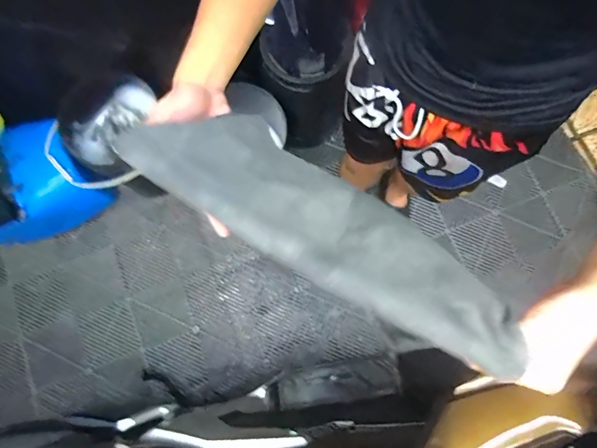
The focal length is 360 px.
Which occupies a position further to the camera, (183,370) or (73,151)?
(183,370)

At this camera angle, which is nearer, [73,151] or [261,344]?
[73,151]

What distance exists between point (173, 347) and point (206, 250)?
1.198ft

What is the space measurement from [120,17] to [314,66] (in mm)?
540

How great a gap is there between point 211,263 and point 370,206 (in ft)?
3.514

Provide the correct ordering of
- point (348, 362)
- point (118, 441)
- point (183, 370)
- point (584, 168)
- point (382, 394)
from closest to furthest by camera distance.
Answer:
1. point (118, 441)
2. point (382, 394)
3. point (348, 362)
4. point (183, 370)
5. point (584, 168)

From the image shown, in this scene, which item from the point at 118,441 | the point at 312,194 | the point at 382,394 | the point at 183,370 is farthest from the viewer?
the point at 183,370

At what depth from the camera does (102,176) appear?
1014 millimetres

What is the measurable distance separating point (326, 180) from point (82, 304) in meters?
1.241

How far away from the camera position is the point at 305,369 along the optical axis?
101.8 centimetres

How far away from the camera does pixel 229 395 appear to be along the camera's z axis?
3.995 feet

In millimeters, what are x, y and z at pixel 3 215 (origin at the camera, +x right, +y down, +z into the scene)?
(-1105, -32, 1320)

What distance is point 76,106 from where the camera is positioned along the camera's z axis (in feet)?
3.527

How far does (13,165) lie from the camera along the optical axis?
110.8 centimetres

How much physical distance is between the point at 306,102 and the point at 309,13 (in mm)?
294

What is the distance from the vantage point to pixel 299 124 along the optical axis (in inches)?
47.74

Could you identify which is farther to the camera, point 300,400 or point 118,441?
point 300,400

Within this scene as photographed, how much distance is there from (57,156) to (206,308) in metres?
0.697

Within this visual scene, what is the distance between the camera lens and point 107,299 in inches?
51.20

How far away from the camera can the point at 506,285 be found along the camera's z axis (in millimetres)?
1329

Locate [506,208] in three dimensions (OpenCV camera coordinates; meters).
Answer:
(0.789, -0.060, 1.412)

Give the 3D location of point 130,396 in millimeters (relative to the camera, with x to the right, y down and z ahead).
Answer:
(-539, 552, 1142)

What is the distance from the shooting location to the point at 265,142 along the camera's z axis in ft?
1.326
